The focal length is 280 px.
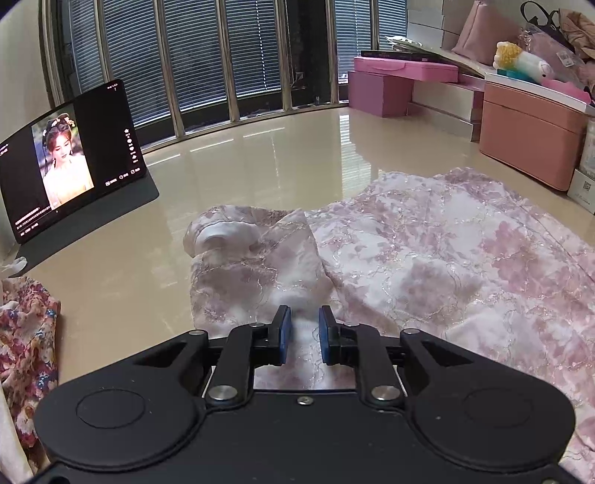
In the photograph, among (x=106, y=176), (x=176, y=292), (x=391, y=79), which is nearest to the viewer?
(x=176, y=292)

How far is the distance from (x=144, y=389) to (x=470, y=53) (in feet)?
2.341

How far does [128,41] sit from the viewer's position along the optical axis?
0.395 m

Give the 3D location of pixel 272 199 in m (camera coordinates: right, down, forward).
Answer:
(-0.036, -0.051, 0.304)

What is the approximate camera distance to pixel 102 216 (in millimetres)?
318

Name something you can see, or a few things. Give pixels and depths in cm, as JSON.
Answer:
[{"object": "pink dress", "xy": [428, 260], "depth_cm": 16.3}]

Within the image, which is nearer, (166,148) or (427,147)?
(427,147)

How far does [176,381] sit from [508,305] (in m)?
0.164

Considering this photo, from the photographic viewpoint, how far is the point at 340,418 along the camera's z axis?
0.173 feet

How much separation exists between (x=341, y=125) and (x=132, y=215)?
16.36 inches

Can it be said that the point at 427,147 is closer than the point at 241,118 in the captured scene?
Yes

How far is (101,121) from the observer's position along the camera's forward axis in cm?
34.3

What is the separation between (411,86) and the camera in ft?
1.756

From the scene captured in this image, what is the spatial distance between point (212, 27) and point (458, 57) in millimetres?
544

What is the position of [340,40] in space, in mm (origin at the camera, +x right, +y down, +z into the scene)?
(102, -577, 622)

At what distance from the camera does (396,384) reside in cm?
6.2

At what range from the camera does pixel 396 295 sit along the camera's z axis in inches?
6.18

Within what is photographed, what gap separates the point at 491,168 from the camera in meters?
0.347
